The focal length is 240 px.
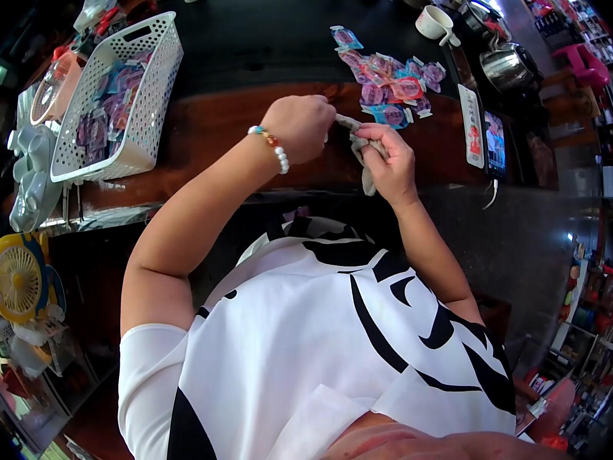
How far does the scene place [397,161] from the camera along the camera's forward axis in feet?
0.977

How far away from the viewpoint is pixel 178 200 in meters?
0.221

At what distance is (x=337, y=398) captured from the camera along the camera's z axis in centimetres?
13.2

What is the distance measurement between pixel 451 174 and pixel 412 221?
0.157 metres

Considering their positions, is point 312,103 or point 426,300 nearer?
point 426,300

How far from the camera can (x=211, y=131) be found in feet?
1.134

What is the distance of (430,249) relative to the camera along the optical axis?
32.1 centimetres

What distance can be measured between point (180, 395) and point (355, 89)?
471mm

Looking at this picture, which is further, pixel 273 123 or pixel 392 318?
pixel 273 123

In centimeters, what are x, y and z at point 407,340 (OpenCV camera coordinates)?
(9.2, 10.2, 18.6)

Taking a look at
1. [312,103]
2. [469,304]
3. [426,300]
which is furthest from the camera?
[469,304]

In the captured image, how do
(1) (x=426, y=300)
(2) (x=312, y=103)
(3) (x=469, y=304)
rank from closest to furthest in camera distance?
(1) (x=426, y=300) → (2) (x=312, y=103) → (3) (x=469, y=304)

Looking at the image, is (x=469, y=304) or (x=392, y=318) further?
(x=469, y=304)

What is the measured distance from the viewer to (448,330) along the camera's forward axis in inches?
7.64

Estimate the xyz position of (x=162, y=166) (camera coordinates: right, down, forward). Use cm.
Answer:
(-24.8, -11.1, 34.0)

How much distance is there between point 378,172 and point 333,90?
178 millimetres

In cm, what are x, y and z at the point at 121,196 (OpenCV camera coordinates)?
(-33.3, -6.2, 32.4)

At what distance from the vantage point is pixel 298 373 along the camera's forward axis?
0.541ft

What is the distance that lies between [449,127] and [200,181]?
43.7 centimetres

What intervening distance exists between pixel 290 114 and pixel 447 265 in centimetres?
30.8

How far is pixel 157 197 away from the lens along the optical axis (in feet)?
1.105

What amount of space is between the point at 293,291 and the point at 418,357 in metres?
0.135

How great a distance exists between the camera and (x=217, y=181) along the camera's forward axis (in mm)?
226
